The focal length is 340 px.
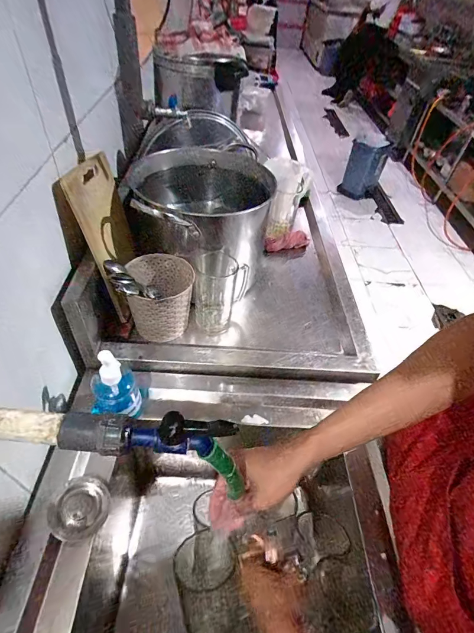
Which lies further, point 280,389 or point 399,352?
point 399,352

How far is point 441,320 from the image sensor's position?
236.8 cm

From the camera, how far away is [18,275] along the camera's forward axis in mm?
651

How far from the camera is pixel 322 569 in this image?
50.0 centimetres

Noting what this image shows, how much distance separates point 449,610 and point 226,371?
0.462 meters

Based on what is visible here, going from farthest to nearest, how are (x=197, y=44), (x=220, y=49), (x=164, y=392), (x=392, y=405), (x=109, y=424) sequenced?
(x=220, y=49) > (x=197, y=44) > (x=164, y=392) > (x=392, y=405) > (x=109, y=424)

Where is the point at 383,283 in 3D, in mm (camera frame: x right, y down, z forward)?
(1094, -244, 2525)

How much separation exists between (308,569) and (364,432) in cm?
25.9

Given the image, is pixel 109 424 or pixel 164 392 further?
pixel 164 392

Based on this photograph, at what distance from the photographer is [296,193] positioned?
3.341 ft

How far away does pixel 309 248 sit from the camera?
1.033 meters

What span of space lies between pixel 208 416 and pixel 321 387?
23.6cm

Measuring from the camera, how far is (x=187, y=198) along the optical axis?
89.9cm

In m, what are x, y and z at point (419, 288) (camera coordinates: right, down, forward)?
(1.335, -0.201, 2.473)

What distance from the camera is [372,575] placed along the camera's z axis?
0.494 m

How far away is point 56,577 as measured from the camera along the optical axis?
1.493ft

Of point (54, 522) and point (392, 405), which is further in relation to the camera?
point (54, 522)

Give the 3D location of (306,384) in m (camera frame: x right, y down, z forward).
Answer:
(0.143, 0.140, 0.696)

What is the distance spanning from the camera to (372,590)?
483 millimetres

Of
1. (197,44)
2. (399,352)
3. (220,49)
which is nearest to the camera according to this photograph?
(197,44)

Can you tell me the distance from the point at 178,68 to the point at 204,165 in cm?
21.0

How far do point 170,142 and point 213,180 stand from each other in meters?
0.145

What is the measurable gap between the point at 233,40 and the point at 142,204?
0.637 metres
